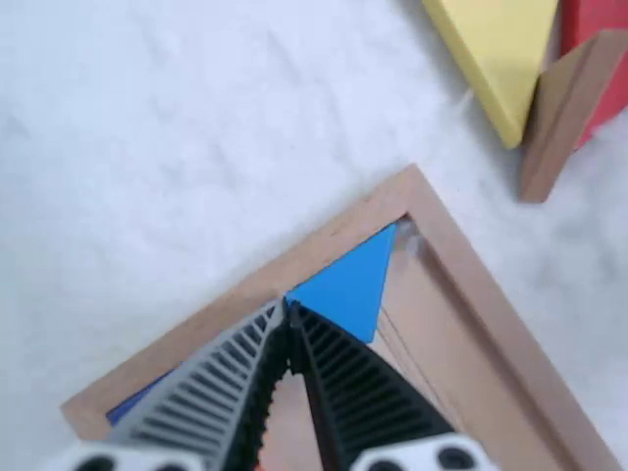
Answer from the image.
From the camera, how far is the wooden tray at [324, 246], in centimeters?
11.2
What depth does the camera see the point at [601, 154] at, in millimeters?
116
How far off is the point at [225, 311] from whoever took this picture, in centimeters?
11.2
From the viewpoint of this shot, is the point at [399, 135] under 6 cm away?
no
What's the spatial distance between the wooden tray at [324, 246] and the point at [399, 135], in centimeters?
3.5
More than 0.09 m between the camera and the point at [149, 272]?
yes
